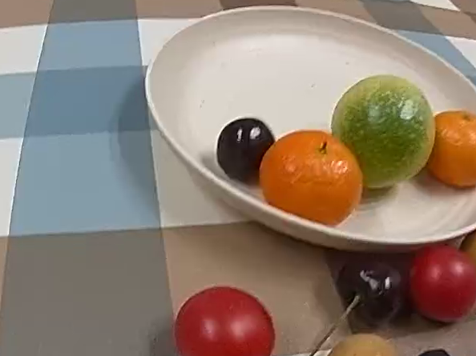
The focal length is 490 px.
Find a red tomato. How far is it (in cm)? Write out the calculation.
Position in the image: (224, 333)
Opposite edges: (178, 349), (270, 318)
Size in pixels = sqrt((270 - 178)^2 + (349 - 318)^2) = 97 px
Actual size: about 3.1 cm
Depth = focal length * actual size / size in pixels = 490 * 3.1 / 97 = 15.7 cm
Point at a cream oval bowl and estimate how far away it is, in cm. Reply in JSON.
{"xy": [283, 66], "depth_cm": 30.2}
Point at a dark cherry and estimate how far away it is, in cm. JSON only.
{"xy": [243, 141], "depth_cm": 21.7}
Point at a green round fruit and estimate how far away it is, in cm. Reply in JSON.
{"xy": [381, 119], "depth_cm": 20.4}
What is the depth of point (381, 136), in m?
0.20
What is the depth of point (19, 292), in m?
0.18
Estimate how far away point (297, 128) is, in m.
0.26
